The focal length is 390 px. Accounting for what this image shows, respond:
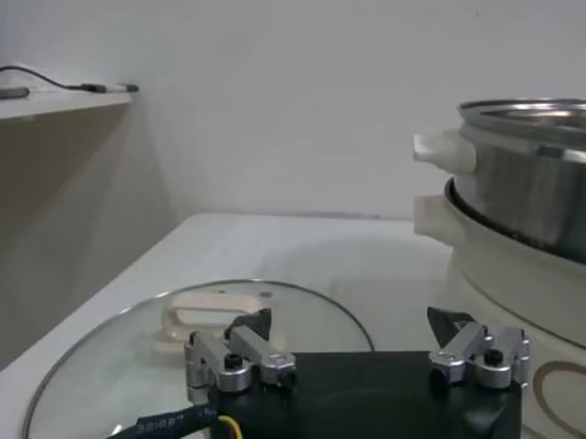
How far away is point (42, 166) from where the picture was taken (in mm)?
768

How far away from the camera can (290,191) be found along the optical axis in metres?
0.697

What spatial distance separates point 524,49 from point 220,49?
0.462 meters

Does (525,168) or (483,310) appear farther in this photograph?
(483,310)

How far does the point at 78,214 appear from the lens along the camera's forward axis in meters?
0.792

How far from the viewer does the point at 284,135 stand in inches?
26.07

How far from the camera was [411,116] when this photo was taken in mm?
611

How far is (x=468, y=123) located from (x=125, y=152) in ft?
2.031

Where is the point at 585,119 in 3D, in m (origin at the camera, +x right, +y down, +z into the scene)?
(0.297, -0.102, 0.370)

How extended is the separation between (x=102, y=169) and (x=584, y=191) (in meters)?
0.751

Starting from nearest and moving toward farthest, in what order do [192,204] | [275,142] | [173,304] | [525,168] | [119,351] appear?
[525,168] → [173,304] → [119,351] → [275,142] → [192,204]

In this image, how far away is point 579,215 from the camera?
0.202 metres

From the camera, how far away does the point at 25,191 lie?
0.794 metres

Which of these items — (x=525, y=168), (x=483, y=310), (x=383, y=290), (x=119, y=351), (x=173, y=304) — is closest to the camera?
(x=525, y=168)

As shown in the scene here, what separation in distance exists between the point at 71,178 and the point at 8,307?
37.1 centimetres

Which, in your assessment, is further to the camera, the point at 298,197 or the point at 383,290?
the point at 298,197

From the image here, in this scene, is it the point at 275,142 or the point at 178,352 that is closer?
the point at 178,352

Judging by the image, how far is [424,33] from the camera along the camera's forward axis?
1.857 feet

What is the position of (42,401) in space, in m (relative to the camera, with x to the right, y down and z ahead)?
(-0.202, 0.147, 0.334)

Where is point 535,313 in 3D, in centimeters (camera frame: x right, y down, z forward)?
(15.8, 6.1, 23.9)

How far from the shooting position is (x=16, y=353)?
3.157 feet

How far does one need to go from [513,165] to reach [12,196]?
0.883 m

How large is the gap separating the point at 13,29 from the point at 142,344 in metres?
0.607
